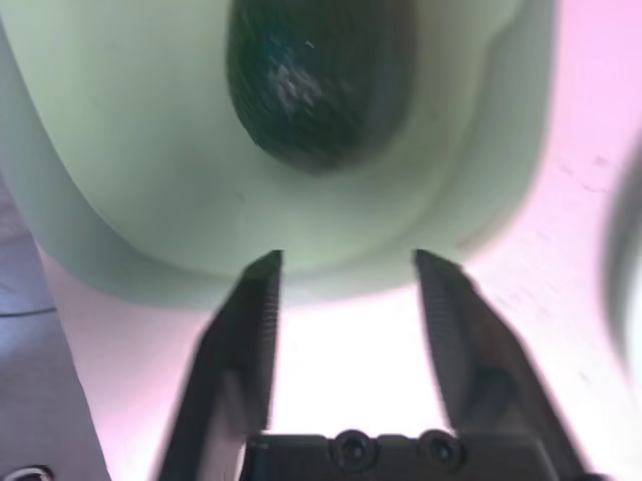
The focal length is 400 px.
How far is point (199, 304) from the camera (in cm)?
16.3
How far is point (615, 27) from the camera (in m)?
0.130
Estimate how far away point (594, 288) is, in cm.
15.8
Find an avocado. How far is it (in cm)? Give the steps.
Location: (319, 85)
Endpoints: (229, 86), (409, 86)
Size in the image = 409 - 229 = 180 px
Physical size: about 6.4 cm
Distance = focal length * physical size / size in the image = 400 * 6.4 / 180 = 14.2 cm
